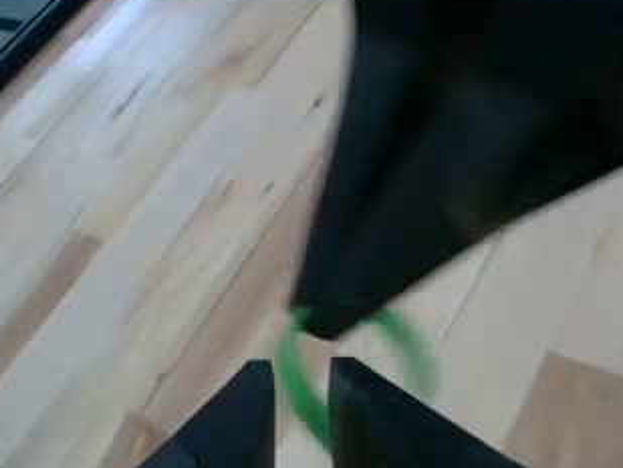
- point x=132, y=77 depth value: 520 mm
- 3D distance between point x=283, y=164 and point x=132, y=77: 182 mm
- closer: point x=269, y=150 or point x=533, y=178: Point x=533, y=178
- depth reading for point x=599, y=3: 98 mm
- estimated depth of point x=138, y=120: 485 mm
- depth at point x=3, y=142: 513 mm
- depth to point x=283, y=164: 416 mm
- Euclidean distance point x=138, y=120 to point x=3, y=142: 124 mm
